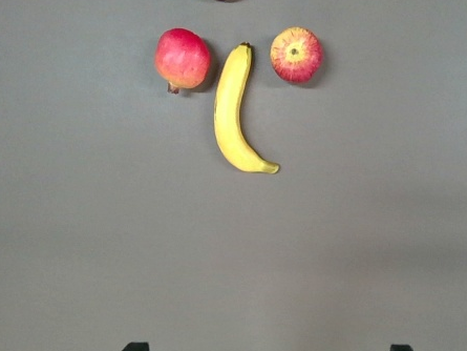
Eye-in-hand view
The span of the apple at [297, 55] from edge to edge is 0.07 m.
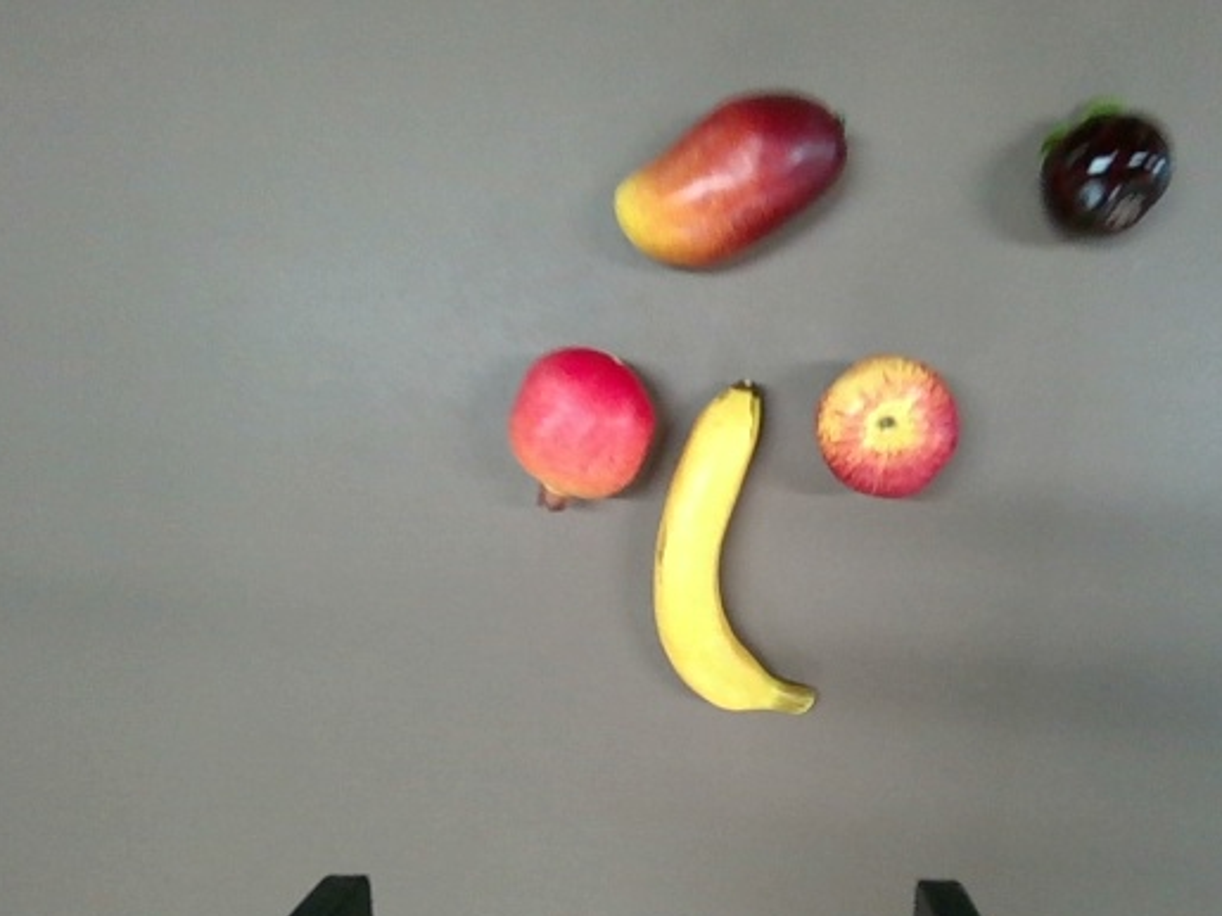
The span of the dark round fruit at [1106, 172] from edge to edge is 0.06 m.
